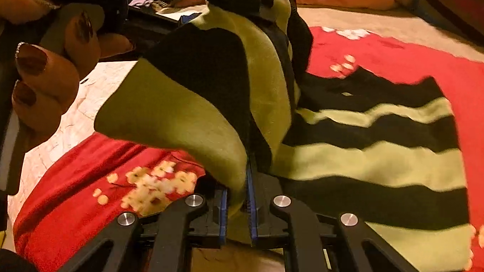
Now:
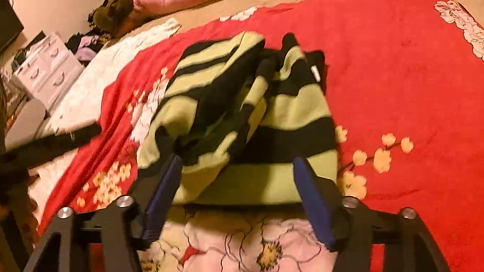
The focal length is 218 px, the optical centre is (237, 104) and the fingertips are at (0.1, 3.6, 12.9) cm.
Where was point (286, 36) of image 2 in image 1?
[426, 79]
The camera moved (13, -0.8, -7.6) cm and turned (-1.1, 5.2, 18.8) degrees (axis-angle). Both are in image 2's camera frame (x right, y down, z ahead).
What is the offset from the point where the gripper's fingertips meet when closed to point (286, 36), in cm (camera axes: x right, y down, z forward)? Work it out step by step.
Match in image 1: (426, 79)
Lens distortion: too large to triangulate
Depth by eye ≈ 28.6 cm
Right of the camera ≈ 6.8 cm
Down from the camera ≈ -9.4 cm
Offset = (right, down, depth) - fingertips = (6.8, -9.4, 28.6) - (0.1, 3.6, 12.9) = (6.7, -13.0, 15.7) cm
Between the fingers? no
